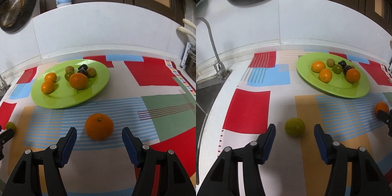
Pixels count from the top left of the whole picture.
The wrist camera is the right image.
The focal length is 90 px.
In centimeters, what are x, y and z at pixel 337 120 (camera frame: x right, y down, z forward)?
(7.6, 3.9, 14.8)

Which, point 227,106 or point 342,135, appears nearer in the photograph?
point 342,135

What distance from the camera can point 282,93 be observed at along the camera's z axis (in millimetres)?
191

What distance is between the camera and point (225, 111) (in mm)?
159

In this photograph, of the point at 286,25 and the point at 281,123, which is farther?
the point at 286,25

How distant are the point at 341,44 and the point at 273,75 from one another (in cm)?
32.5

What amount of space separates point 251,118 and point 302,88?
12.0 cm

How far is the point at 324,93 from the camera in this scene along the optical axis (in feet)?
0.63

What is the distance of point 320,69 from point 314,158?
0.648ft

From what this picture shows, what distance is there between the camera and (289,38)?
300 millimetres

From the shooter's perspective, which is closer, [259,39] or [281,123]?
[281,123]

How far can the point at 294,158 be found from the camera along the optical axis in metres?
0.11

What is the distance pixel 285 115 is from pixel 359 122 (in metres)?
0.14

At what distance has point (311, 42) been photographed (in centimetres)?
31.4

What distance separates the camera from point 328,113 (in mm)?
158

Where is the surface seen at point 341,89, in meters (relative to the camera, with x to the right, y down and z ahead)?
(0.103, -0.019, 0.184)

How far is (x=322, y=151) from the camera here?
0.239ft
